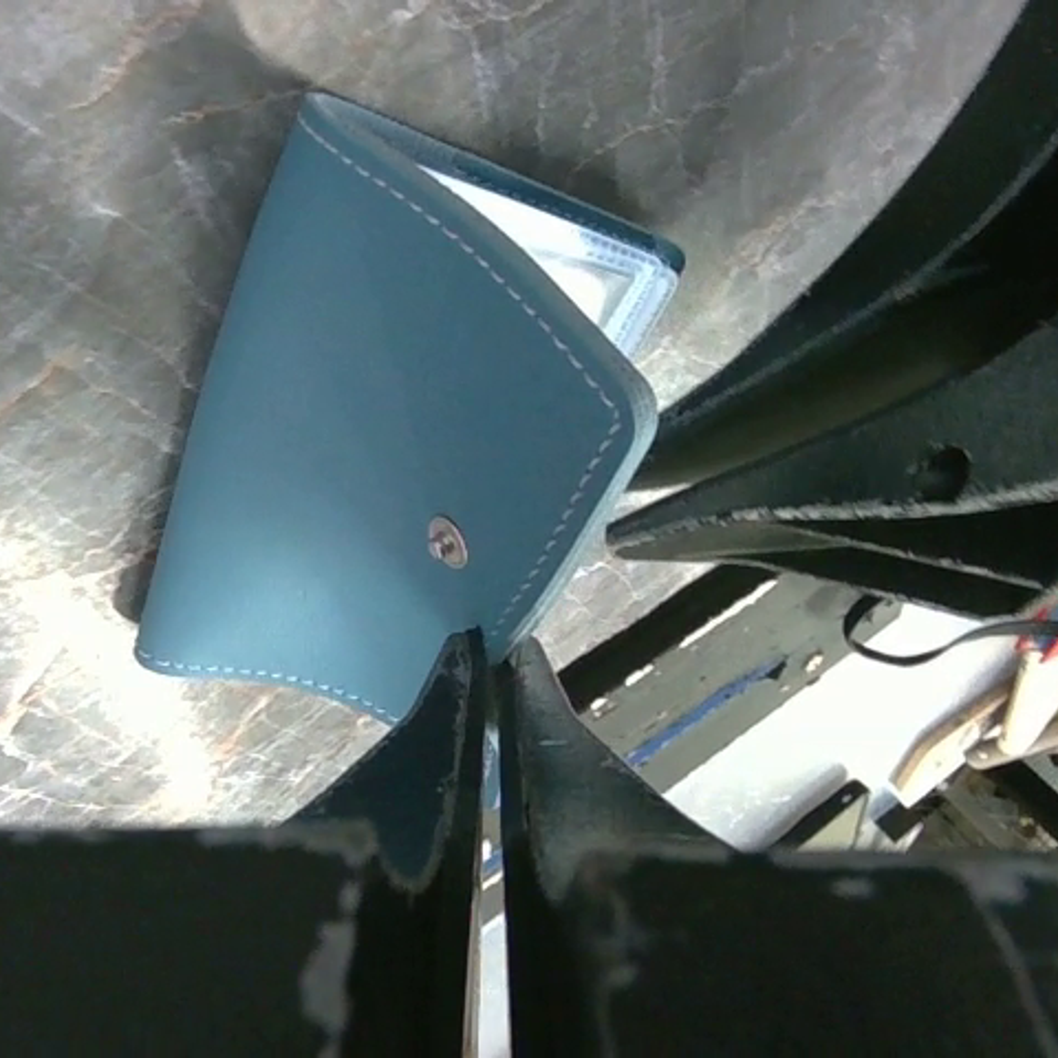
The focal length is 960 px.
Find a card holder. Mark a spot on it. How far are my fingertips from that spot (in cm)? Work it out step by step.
Where the fingertips would meet: pixel (494, 651), depth ≈ 14.9 cm
Card holder: pixel (424, 428), depth ≈ 12.8 cm
Ahead = object depth - fingertip depth = 12.8 - 14.9 = -2.1 cm
Right of the fingertips ≈ -0.9 cm
Down from the fingertips ≈ -3.2 cm
Straight-line distance = √(ahead² + right² + down²) = √((-2.1)² + (-0.9)² + (-3.2)²) = 3.9 cm
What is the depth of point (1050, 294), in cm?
13.3
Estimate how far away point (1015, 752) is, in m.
0.726
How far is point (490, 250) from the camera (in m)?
0.113
